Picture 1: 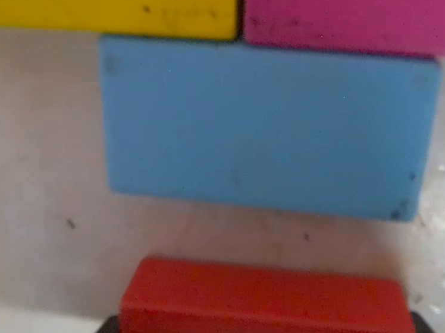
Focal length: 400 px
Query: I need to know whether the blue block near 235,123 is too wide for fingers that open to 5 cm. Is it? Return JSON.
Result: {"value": false}
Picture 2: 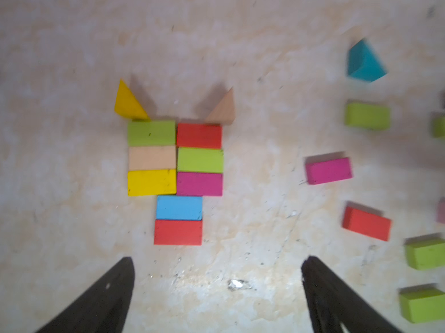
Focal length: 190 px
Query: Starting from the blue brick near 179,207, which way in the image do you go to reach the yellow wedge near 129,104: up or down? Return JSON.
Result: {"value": "up"}
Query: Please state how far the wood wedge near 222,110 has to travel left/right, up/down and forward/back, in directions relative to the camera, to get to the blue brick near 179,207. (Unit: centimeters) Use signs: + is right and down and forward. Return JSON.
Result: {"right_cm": -5.5, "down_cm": 11.7, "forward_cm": 0.3}
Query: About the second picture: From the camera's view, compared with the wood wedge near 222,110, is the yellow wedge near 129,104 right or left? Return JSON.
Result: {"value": "left"}
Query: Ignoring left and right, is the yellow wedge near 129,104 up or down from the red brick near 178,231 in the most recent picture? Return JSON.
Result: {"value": "up"}
